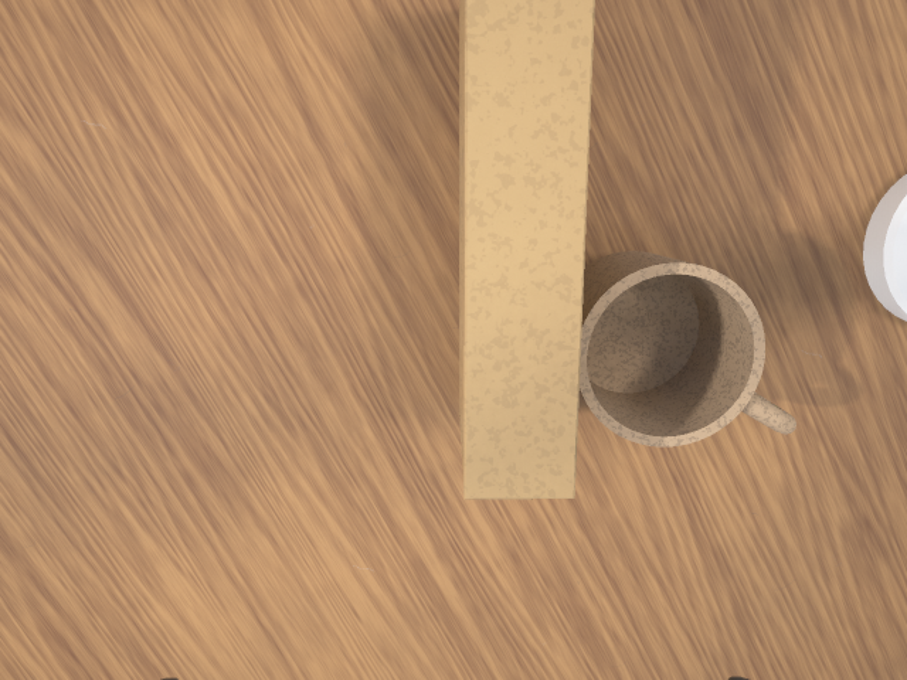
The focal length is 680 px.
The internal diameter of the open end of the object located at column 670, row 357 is 7.3 centimeters.
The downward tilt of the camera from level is 77 deg.
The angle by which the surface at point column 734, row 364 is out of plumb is 1 deg.
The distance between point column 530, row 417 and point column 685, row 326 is 14.5 centimeters.
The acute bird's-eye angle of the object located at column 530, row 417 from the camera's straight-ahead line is 2 deg.
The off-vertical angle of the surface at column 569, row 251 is 90 deg.
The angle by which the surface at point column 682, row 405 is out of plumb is 1 deg.
